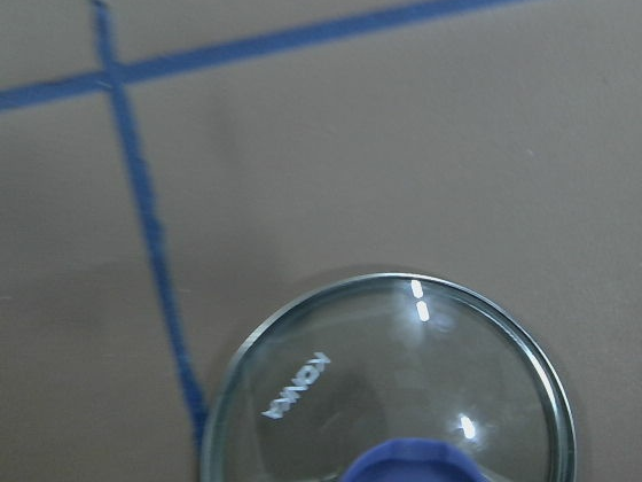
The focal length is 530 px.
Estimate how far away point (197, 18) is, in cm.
25.1
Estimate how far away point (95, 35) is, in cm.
24.7
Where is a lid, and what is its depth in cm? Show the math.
Position in the image: (378, 358)
Edges: (226, 377), (556, 377)
Size in pixels = 556 - 226 = 330 px
Actual size ≈ 15.6 cm
Distance from the camera = focal length × actual size / size in pixels = 530 × 15.6 / 330 = 25.1 cm
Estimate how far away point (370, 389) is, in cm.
24.6
